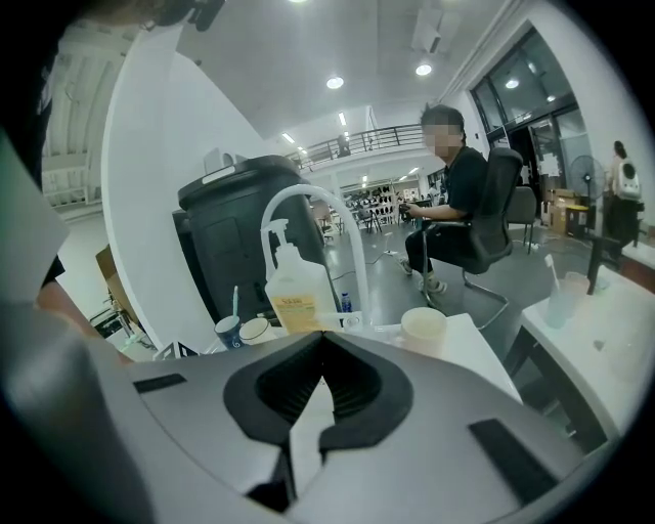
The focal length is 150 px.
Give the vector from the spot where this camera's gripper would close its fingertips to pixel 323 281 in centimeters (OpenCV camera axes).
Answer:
(0.3, -1.4, 13.6)

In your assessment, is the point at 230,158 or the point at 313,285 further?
the point at 230,158

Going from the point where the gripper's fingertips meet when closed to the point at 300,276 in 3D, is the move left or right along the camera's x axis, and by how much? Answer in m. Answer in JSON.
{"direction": "left", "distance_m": 0.031}

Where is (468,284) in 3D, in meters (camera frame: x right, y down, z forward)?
(1.248, 0.235, 1.068)

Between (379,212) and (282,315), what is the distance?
218.53 inches

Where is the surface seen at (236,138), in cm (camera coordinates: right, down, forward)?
(-146.9, -195.6, 196.9)

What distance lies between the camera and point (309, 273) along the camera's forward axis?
22.9cm

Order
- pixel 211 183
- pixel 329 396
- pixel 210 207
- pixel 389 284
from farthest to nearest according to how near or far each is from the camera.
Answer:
pixel 389 284 > pixel 210 207 > pixel 211 183 > pixel 329 396

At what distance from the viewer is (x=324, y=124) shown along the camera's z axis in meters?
4.48

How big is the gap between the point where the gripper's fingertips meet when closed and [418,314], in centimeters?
24.2

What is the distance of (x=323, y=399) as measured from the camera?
0.959 ft

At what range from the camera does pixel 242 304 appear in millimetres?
595

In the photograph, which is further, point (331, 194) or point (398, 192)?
point (398, 192)

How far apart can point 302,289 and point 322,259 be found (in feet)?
1.49

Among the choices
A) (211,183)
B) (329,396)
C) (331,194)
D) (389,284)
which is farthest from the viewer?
(389,284)

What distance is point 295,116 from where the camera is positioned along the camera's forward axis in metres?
4.01

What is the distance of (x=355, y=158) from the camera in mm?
4878

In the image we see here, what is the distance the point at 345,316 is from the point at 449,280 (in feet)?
4.86

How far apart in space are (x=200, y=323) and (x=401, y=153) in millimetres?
6460

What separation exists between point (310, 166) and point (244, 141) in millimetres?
3360

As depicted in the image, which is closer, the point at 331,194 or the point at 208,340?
the point at 331,194

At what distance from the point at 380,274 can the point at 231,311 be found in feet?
5.24

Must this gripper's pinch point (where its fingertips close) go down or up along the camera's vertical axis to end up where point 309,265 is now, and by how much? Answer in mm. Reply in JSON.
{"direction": "up", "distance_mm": 40}

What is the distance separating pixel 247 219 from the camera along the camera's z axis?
52.6 centimetres

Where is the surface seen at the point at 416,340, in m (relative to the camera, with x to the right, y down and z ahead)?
(0.150, 0.139, 0.219)

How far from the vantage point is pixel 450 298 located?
39.80 inches

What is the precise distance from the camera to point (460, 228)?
0.65m
